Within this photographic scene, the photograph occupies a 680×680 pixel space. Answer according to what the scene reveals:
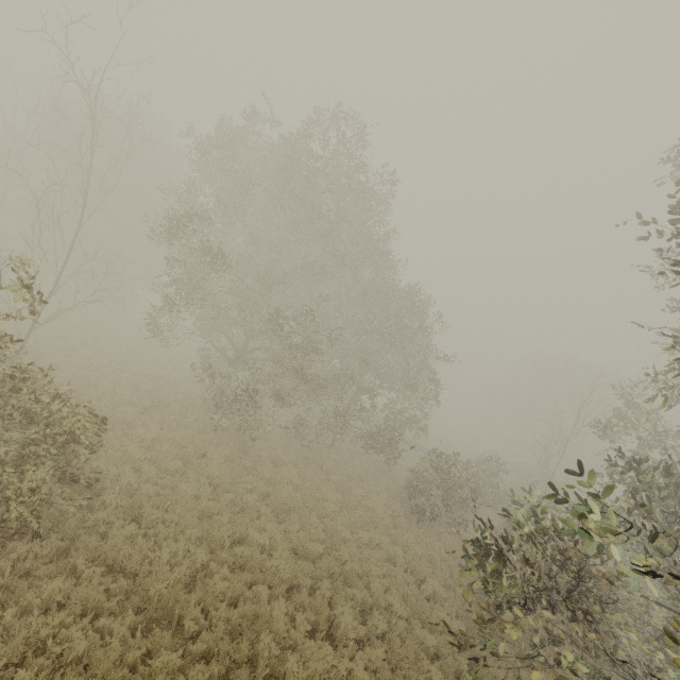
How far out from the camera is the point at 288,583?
9.27 m

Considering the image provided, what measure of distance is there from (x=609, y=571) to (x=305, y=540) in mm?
7914

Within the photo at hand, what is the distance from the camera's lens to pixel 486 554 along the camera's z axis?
7.20 m

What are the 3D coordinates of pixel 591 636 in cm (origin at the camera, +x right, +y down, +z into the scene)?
(547, 647, 741)

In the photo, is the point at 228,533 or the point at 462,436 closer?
the point at 228,533

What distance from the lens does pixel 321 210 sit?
14.2 meters

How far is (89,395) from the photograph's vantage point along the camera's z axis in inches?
580

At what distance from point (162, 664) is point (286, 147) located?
54.3 feet

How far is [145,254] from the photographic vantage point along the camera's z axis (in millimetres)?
27625

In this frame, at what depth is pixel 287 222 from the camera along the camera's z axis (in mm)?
16062

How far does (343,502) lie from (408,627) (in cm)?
570

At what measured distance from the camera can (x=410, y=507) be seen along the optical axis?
16.6 meters

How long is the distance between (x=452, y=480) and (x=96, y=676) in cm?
1477

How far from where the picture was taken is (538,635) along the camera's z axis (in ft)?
20.7

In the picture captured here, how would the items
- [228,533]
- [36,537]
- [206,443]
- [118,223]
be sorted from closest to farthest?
[36,537]
[228,533]
[206,443]
[118,223]

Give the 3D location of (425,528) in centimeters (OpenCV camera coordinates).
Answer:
(413, 910, 1641)

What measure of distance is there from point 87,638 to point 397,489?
16043 millimetres

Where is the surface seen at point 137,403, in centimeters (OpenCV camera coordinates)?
(-906, 283, 1522)

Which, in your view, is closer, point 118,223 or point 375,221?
point 375,221

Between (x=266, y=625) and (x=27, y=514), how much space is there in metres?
5.43

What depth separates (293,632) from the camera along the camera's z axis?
792 centimetres

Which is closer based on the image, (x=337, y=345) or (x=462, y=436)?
(x=337, y=345)

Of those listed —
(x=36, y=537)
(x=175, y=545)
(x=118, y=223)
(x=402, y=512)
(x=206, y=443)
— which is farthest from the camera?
(x=118, y=223)
